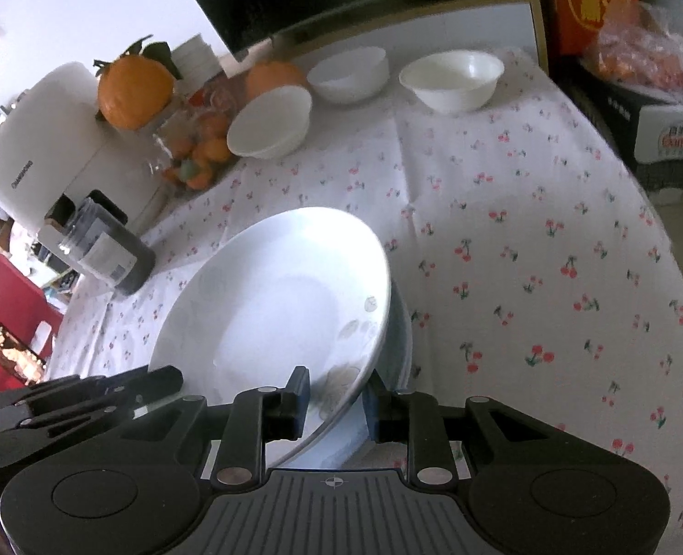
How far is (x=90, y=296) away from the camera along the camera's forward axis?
1.417 feet

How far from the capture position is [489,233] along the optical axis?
22.8 cm

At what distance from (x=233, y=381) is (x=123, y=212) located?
0.359m

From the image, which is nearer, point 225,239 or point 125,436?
point 125,436

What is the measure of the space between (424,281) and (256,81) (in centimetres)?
35.6

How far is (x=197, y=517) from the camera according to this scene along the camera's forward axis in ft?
0.136

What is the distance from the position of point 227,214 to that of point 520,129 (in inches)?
12.53

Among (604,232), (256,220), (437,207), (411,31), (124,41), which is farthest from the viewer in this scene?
(124,41)

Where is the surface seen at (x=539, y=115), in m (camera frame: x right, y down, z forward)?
(0.196, -0.163, 0.273)

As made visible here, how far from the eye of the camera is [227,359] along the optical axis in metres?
0.196

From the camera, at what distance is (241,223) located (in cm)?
34.6

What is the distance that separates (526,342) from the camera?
177mm

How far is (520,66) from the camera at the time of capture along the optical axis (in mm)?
330

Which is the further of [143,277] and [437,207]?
[143,277]

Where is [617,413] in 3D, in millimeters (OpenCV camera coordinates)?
(150, 71, 130)

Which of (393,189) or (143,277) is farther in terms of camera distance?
(143,277)

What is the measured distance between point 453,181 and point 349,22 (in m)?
0.335

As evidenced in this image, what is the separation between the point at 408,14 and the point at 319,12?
129 millimetres

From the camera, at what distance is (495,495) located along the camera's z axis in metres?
0.047

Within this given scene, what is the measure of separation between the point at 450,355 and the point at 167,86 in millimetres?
412

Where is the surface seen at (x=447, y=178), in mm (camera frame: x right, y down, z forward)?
(90, -85, 274)

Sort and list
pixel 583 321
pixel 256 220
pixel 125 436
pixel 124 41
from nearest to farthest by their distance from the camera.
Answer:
pixel 125 436, pixel 583 321, pixel 256 220, pixel 124 41

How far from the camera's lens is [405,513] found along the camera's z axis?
0.045 m
